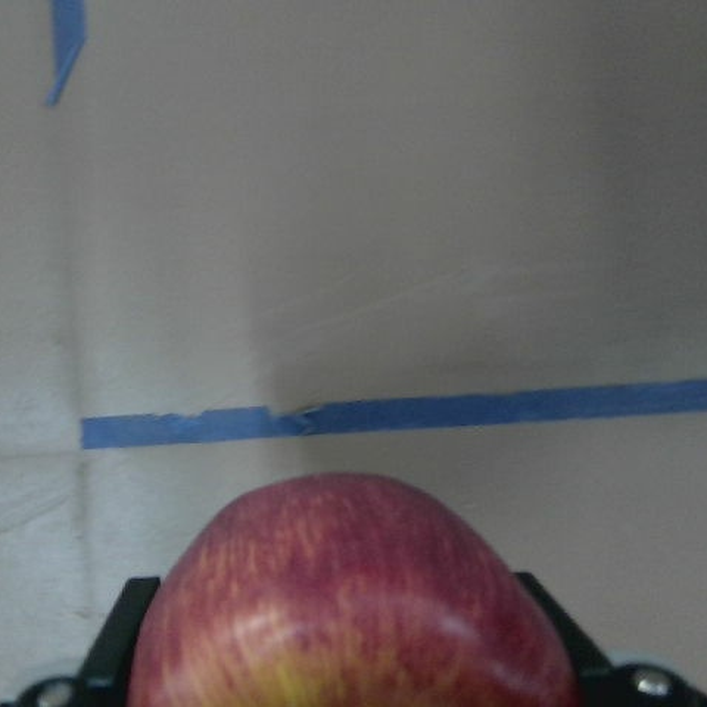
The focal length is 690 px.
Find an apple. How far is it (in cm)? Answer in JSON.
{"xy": [333, 589], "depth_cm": 11.4}
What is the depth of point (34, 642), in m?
0.224
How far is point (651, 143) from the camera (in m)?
0.201
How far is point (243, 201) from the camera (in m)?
0.206
